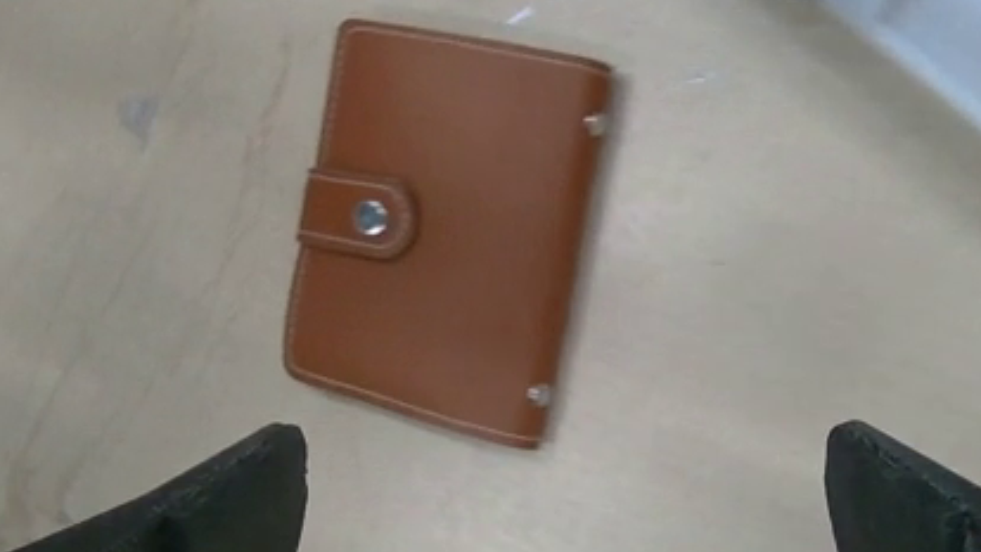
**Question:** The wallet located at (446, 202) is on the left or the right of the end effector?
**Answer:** left

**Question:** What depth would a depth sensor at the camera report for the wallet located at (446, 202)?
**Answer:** approximately 251 mm

